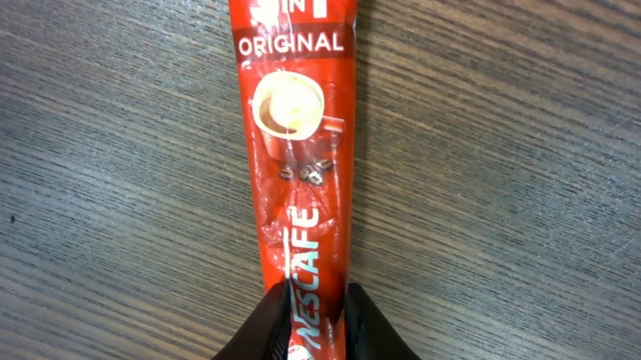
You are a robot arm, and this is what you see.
from the fingertips, is the red Nescafe stick sachet located at (298, 150) under 3cm away
Answer yes or no.
=> no
